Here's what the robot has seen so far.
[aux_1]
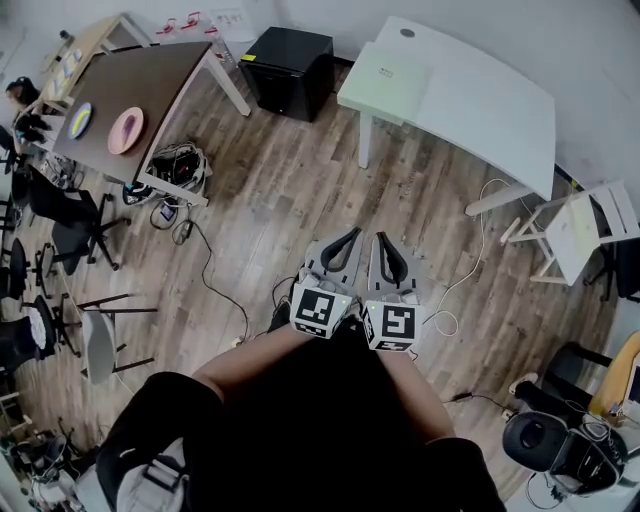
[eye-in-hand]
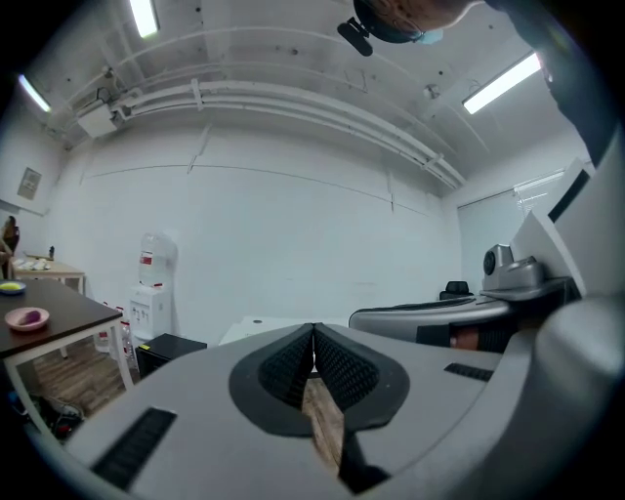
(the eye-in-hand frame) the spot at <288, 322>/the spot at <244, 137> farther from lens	The spot at <244, 137>.
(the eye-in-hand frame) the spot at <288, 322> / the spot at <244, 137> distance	2.0 meters.
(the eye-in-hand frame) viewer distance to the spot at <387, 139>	1.3 meters.
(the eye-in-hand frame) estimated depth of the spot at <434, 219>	2.0 meters.
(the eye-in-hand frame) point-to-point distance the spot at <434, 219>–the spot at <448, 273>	1.0 meters.
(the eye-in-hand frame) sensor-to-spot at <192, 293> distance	1.1 meters.
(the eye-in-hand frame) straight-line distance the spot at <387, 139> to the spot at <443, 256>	2.0 meters.
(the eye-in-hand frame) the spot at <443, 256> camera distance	2.0 meters.
